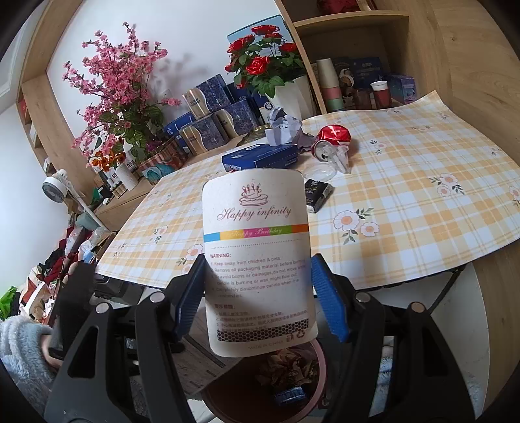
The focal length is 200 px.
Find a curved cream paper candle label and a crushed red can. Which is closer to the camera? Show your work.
Curved cream paper candle label: pixel (257, 247), depth ≈ 10.4 cm
Crushed red can: pixel (331, 140), depth ≈ 36.6 cm
Depths: 10.4 < 36.6
Answer: curved cream paper candle label
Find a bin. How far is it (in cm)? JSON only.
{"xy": [320, 374], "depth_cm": 23.6}
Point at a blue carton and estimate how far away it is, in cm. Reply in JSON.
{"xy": [260, 158], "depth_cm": 38.0}
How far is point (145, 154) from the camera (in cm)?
110.3
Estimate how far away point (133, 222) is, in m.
0.611
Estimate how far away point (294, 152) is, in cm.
41.9
